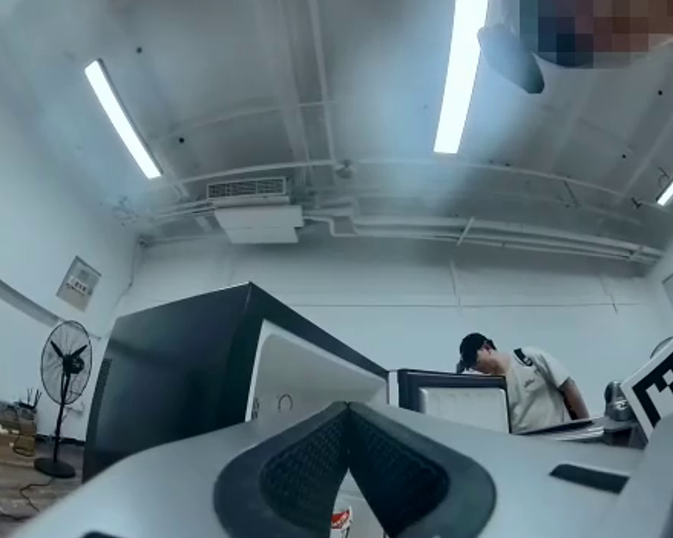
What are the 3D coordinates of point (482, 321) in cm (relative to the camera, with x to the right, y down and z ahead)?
(156.3, 54.8, 216.1)

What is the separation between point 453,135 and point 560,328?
8.162ft

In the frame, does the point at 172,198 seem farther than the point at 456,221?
Yes

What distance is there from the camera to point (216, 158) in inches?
98.25

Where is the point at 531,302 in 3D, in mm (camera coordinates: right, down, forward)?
(2299, 368, 2181)

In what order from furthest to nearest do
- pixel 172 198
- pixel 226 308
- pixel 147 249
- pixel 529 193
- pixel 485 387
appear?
1. pixel 147 249
2. pixel 172 198
3. pixel 529 193
4. pixel 485 387
5. pixel 226 308

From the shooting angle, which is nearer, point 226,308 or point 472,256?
point 226,308

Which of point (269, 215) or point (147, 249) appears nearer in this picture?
point (269, 215)

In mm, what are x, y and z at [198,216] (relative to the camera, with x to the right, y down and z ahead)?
(-1880, -727, 2919)

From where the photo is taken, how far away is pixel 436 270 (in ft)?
8.379

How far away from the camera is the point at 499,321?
6.993 feet

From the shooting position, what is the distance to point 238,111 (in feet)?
6.792

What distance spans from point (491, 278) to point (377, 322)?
1.500 m

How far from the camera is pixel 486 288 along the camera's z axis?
2.349 metres

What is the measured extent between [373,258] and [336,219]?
66.9cm

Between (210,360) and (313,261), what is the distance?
2674 mm

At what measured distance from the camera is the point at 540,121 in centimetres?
185.0

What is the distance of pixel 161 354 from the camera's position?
177mm

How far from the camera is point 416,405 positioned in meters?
0.405

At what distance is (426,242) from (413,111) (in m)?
1.527

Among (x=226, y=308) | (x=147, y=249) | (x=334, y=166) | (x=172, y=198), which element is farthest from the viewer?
(x=147, y=249)

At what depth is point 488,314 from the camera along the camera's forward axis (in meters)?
2.184

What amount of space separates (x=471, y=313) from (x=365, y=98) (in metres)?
2.458
